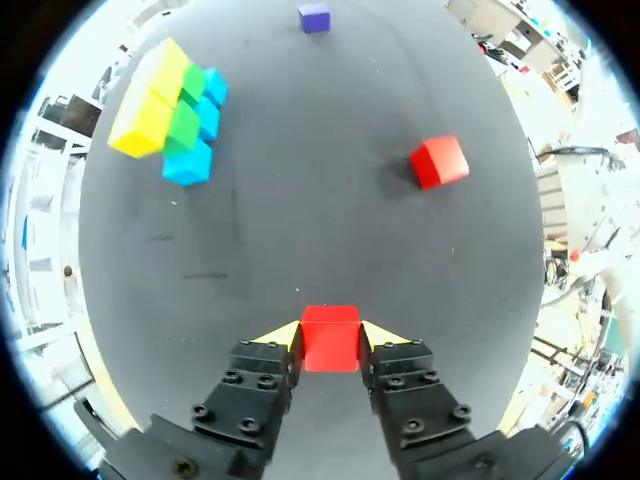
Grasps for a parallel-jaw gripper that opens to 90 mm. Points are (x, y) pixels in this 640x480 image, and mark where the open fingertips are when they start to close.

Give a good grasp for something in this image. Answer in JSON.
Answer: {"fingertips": [[422, 138], [443, 198]]}

